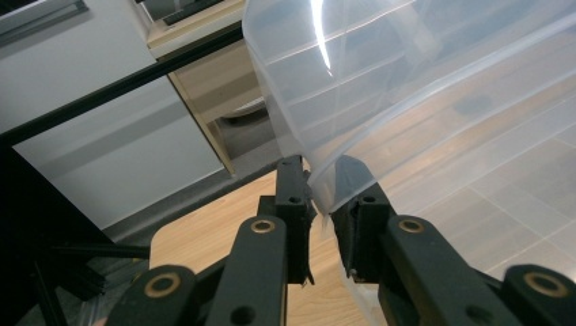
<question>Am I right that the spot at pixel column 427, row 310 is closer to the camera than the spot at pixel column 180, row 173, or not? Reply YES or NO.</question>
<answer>YES.</answer>
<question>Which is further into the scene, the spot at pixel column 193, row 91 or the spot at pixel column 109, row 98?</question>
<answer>The spot at pixel column 193, row 91.</answer>
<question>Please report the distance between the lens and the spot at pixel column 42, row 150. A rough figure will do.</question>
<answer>1.17 m.</answer>
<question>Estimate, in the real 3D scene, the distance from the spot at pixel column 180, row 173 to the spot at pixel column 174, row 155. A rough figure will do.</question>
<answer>0.10 m.</answer>
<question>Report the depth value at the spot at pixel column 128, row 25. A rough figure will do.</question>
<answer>1.07 m.</answer>
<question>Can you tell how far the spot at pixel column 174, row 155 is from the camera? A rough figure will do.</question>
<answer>1.37 m.</answer>
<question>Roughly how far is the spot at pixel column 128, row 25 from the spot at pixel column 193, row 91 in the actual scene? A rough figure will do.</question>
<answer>0.34 m.</answer>
